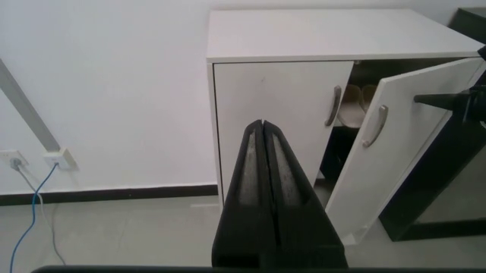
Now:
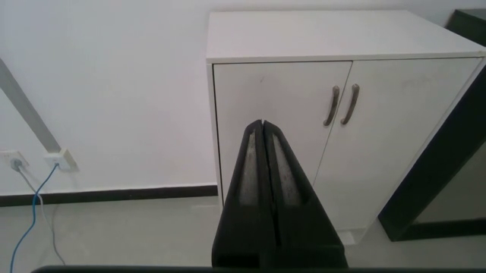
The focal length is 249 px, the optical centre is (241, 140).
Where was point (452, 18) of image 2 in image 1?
[455, 17]
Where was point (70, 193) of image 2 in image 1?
[70, 193]
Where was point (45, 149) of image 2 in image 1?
[44, 149]
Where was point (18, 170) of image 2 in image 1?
[18, 169]
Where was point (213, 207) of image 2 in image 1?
[213, 207]
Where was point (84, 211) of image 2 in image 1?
[84, 210]
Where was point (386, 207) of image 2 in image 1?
[386, 207]
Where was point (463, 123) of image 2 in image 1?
[465, 124]
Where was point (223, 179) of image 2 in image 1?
[223, 178]
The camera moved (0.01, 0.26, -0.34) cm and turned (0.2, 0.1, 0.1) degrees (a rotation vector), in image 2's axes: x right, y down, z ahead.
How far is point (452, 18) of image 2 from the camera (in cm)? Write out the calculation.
In image 1: (455, 17)
Lens distortion: small
Corrected for the turn = (455, 17) rotated by (-0.2, -0.1, -0.1) degrees = (454, 18)
Disparity in x = 454 - 452 = 2 px, too small to triangulate
Depth by eye ≈ 65.7 cm
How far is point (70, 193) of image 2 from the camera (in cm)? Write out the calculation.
In image 1: (70, 193)
Lens distortion: small
Corrected for the turn = (70, 193) rotated by (-0.2, -0.1, -0.1) degrees = (69, 194)
Disparity in x = 69 - 70 = -1 px, too small to triangulate
Depth by eye ≈ 102.3 cm
